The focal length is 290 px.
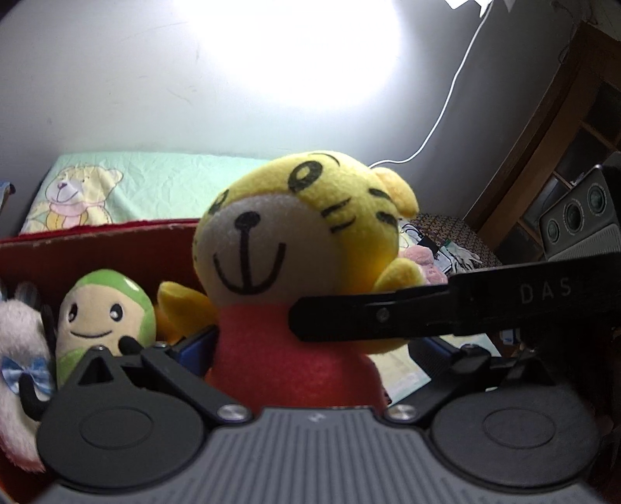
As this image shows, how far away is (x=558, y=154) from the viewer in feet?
3.38

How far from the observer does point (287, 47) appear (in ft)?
1.57

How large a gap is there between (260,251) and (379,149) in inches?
31.73

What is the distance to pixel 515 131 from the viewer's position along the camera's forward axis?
1.07 metres

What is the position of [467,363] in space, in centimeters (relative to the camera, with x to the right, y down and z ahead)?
(4.9, 3.5, 8.3)

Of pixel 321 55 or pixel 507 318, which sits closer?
pixel 507 318

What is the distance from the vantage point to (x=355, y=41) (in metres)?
0.52

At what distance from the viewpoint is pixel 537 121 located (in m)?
1.02

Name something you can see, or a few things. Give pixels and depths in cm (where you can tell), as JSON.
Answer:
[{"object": "yellow tiger plush", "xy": [299, 248], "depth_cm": 11.2}, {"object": "furry toy", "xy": [21, 329]}, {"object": "bed sheet", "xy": [163, 182], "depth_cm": 45.3}, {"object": "box", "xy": [97, 248], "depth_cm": 17.9}, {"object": "bean-shaped doll", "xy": [105, 314], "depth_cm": 14.3}]

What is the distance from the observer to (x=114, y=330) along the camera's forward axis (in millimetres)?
140

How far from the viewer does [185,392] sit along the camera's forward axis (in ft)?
0.22

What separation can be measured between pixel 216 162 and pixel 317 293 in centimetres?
55.3

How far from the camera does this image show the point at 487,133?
0.99 meters

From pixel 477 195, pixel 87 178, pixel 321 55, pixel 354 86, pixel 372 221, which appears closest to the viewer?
pixel 372 221

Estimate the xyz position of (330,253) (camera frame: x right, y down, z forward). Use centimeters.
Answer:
(0.4, -0.2, 11.3)

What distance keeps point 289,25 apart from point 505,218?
1.40 metres

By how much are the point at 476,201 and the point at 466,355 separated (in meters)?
1.54

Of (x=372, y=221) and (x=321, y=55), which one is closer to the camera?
(x=372, y=221)
